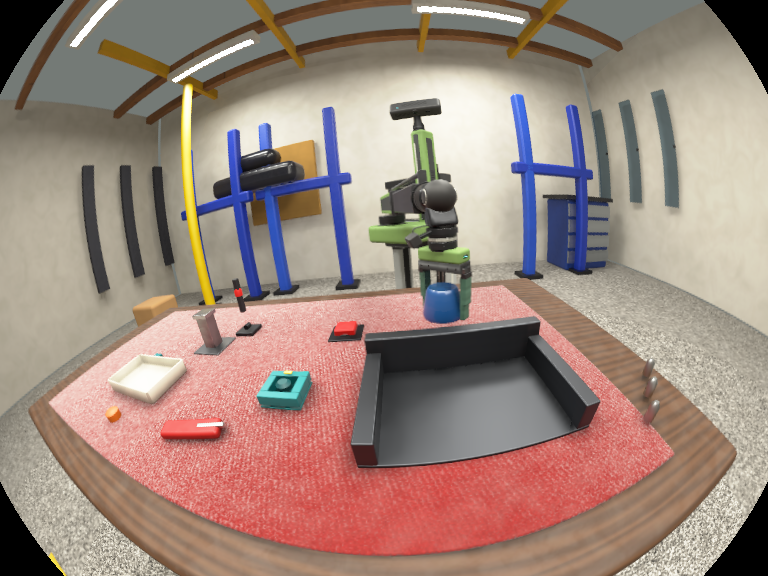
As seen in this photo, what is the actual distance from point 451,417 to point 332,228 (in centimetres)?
451.6

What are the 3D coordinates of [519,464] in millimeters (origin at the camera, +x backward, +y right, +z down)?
(-258, 182, 237)

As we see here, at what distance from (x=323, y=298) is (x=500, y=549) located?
0.982 m

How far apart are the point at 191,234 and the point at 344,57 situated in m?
4.206

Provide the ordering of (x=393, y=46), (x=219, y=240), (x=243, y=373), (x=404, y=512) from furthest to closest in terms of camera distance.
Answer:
(x=219, y=240), (x=393, y=46), (x=243, y=373), (x=404, y=512)

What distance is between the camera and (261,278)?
4911 mm

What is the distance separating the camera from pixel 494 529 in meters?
0.180

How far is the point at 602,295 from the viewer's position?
8.539ft

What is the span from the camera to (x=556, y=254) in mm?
3975

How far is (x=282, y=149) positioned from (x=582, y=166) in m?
5.170

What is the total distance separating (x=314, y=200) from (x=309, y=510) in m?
4.594

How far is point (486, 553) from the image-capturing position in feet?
0.514

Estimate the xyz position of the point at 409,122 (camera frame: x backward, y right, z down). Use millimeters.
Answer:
(-3922, 450, -2921)

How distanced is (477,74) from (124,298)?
27.009ft

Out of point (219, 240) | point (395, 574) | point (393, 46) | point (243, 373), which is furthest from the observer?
point (219, 240)

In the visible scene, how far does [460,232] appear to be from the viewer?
14.789ft

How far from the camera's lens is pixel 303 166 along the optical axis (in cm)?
410.1

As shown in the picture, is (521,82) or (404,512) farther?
(521,82)

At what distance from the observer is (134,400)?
38.7cm

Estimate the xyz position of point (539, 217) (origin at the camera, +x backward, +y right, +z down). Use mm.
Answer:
(-4328, 3049, -1382)

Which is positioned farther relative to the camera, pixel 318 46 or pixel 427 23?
pixel 318 46

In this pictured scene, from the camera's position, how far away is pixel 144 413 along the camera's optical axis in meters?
0.355

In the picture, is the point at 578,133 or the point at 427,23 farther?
the point at 578,133
